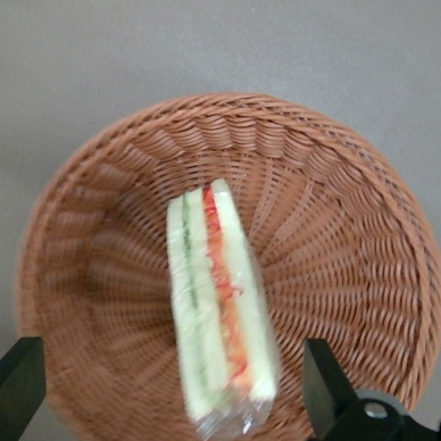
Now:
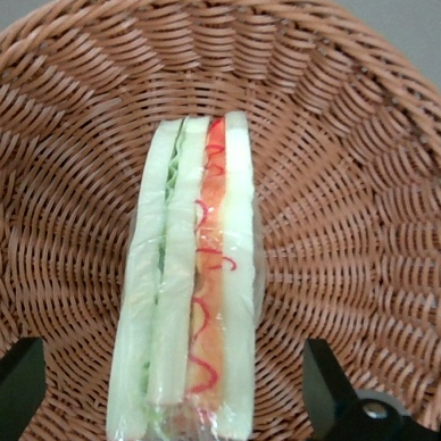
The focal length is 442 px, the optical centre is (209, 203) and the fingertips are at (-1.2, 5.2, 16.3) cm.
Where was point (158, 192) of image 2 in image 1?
[180, 255]
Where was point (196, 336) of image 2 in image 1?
[227, 344]
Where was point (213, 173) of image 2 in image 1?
[213, 230]
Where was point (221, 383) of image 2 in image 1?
[249, 369]
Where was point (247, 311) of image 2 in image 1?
[257, 320]
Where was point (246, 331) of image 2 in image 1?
[258, 332]
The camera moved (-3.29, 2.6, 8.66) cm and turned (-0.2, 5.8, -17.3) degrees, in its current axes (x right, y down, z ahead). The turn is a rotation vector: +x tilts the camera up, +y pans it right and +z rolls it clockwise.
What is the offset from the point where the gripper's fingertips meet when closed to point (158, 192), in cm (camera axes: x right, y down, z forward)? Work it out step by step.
In image 1: (180, 255)
Lens distortion: small
Without the rotation = (180, 255) rotated by (0.2, -5.8, 17.3) degrees = (121, 236)
Shift in y = 236 − 192 = 44 px
Pixels from centre = 236 − 203 = 33 px
Depth = (focal length × move down − pixels from centre × move ahead) / shift = (442 × 2.6 − 33 × 8.66) / 44 = (1149.2 − 285.78) / 44 = 863.42 / 44 = 19.6 cm
Right of the camera = (x − centre x) × depth / focal length = (158 − 209) × 19.6 / 442 = -2.3 cm
Down from the camera = (y − centre y) × depth / focal length = (192 − 203) × 19.6 / 442 = -0.5 cm
From the fingertips = (right, down, depth) − fingertips = (-2.3, -0.5, 19.6) − (-1.2, 5.2, 16.3) = (-1.1, -5.7, 3.3) cm
Between the fingers? no
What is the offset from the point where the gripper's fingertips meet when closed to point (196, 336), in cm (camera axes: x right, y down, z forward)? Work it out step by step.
In image 1: (227, 344)
Lens distortion: small
Without the rotation = (227, 344) rotated by (0.2, -5.8, 17.3) degrees = (140, 335)
Shift in x = 140 − 196 = -56 px
Pixels from centre = 140 − 209 = -69 px
Depth = (focal length × move right − pixels from centre × move ahead) / shift = (442 × (-3.29) − (-69) × 8.66) / (-56) = (-1454.18 − (-597.54)) / (-56) = -856.64 / (-56) = 15.3 cm
Right of the camera = (x − centre x) × depth / focal length = (196 − 209) × 15.3 / 442 = -0.5 cm
Down from the camera = (y − centre y) × depth / focal length = (336 − 203) × 15.3 / 442 = 4.6 cm
From the fingertips = (right, down, depth) − fingertips = (-0.5, 4.6, 15.3) − (-1.2, 5.2, 16.3) = (0.7, -0.6, -1.0) cm
Between the fingers? yes
